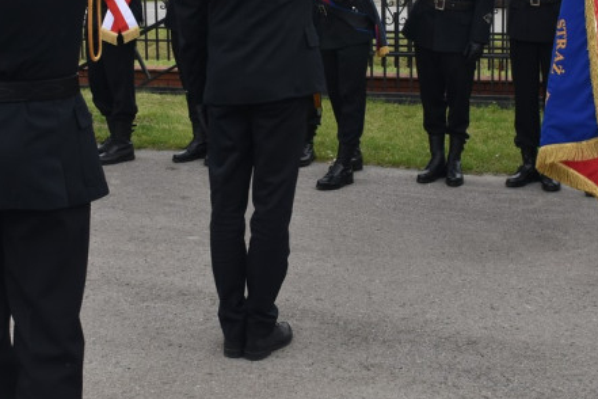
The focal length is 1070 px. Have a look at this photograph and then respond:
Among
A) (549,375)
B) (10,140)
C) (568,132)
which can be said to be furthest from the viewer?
(568,132)

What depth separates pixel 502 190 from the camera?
24.6ft

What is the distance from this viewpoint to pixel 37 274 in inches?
125

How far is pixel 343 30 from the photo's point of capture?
25.8 ft

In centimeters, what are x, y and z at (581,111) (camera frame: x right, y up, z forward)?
(174, 54, 656)

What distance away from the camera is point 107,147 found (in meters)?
8.60

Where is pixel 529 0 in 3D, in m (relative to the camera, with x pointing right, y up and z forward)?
(1.63, 1.40, 7.47)

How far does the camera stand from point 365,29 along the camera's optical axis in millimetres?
7952

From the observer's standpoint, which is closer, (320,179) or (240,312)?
(240,312)

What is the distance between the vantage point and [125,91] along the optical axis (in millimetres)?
8577

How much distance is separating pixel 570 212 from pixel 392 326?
241 cm

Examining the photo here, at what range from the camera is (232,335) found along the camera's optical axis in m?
4.62

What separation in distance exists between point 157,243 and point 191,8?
76.8 inches

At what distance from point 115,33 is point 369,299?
4.27 metres

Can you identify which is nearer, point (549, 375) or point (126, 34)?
point (549, 375)

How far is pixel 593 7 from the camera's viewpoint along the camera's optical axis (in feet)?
21.6

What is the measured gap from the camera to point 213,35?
15.2 ft

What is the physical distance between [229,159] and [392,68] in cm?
675

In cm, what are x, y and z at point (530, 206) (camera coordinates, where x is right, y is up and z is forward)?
(152, -5, 705)

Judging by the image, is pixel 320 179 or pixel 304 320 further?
pixel 320 179

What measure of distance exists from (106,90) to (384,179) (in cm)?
243

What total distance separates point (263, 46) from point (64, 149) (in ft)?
5.09

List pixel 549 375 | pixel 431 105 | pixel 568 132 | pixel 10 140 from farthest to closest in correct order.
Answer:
pixel 431 105 → pixel 568 132 → pixel 549 375 → pixel 10 140
